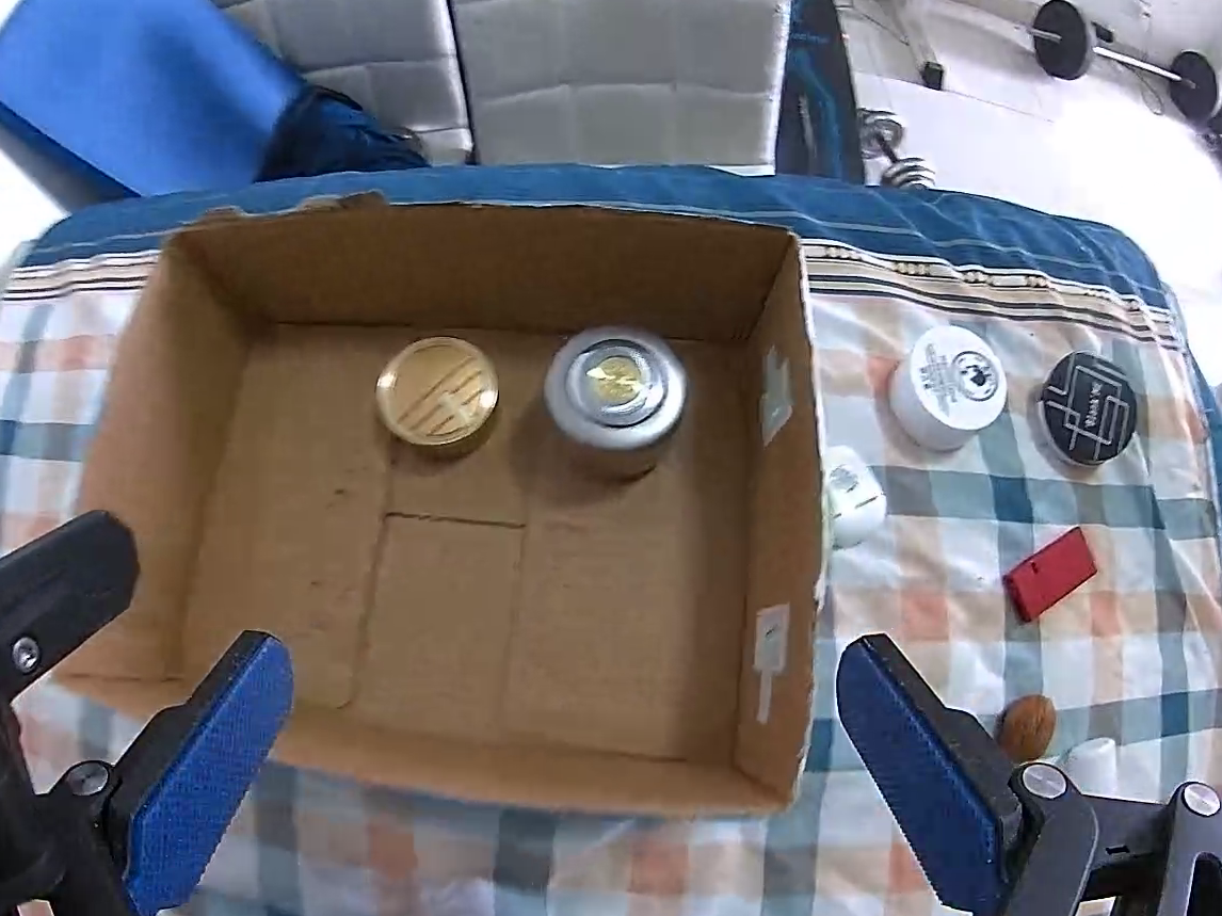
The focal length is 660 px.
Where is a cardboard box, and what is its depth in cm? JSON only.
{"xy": [499, 622], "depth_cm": 32.4}
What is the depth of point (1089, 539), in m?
0.309
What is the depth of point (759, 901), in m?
0.267
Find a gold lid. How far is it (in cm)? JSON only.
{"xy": [439, 382], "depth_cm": 33.9}
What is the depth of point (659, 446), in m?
0.311
